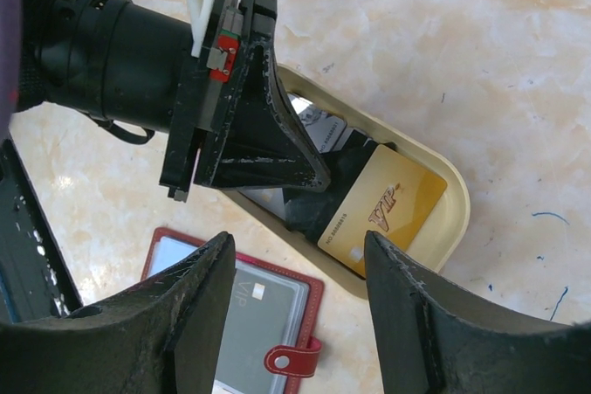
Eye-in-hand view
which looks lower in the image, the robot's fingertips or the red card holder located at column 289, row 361 the red card holder located at column 289, row 361
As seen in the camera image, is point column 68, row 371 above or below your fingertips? below
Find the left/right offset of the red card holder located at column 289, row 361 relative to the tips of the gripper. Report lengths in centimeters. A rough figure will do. left by 1
